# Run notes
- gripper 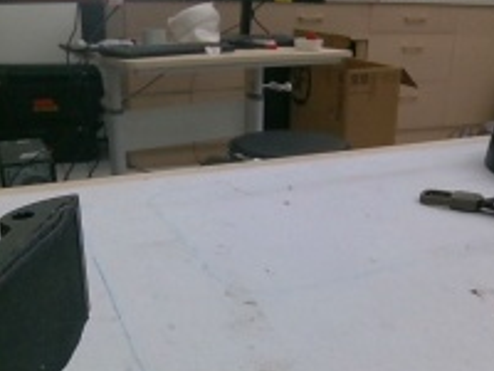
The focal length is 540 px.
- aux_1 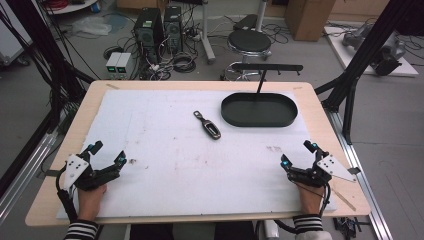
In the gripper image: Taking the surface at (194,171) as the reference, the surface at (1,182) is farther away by 1.29 m.
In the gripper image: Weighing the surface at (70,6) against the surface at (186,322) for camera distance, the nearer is the surface at (186,322).
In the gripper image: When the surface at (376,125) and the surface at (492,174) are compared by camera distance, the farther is the surface at (376,125).
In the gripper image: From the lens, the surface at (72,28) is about 3.05 m away.
